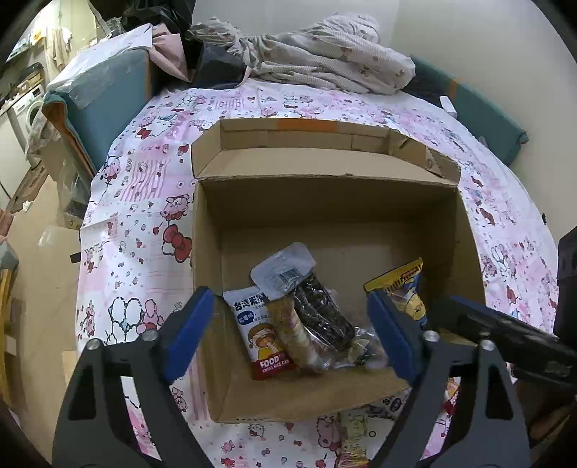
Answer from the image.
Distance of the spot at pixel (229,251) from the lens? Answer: It's 9.6 inches away.
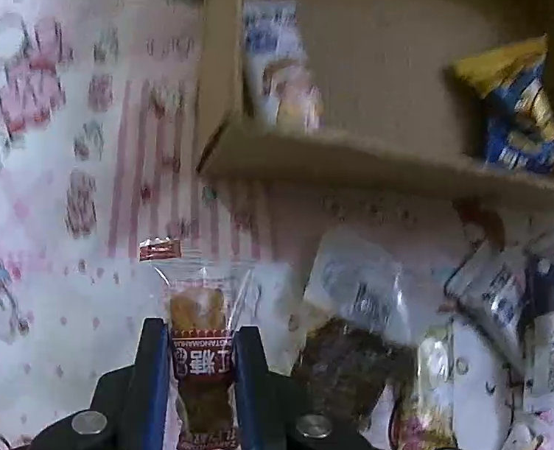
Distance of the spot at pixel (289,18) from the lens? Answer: It's 9.4 inches away.
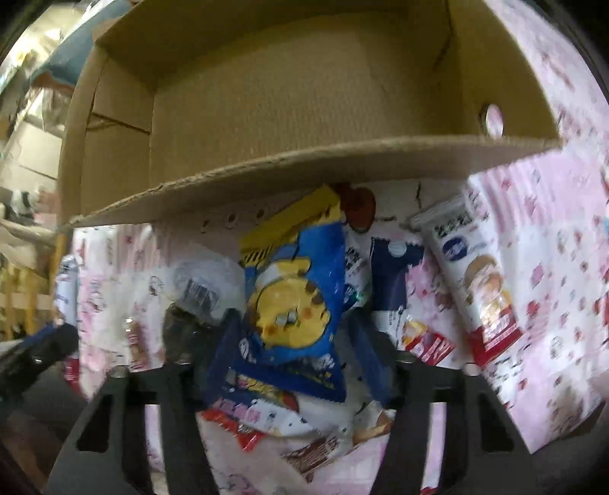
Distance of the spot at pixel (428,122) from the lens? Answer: It's 5.1 inches away.
